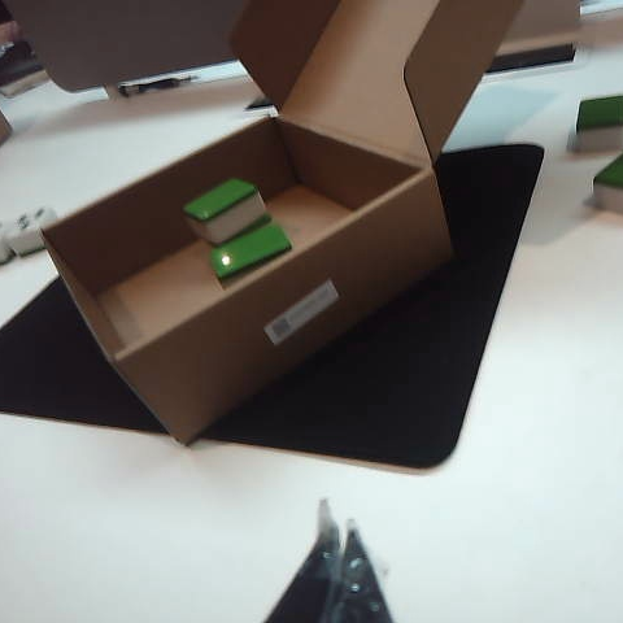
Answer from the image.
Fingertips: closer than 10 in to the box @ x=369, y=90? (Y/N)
N.

